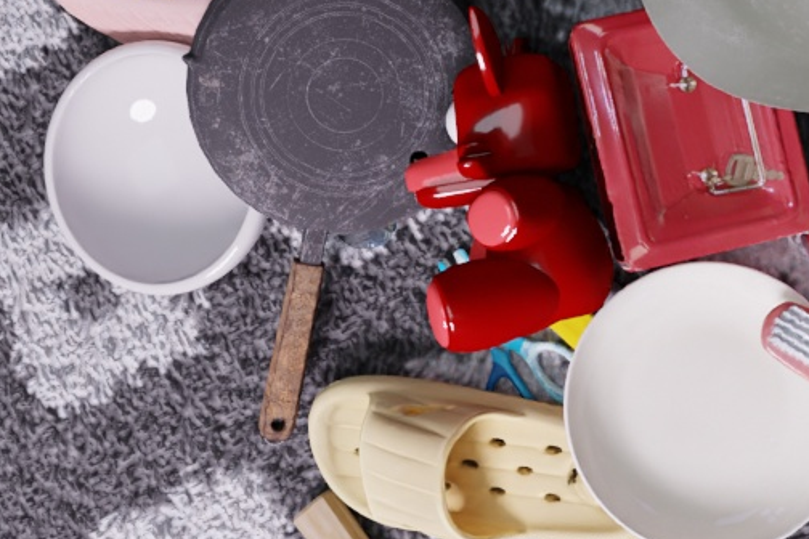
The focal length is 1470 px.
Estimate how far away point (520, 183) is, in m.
0.848
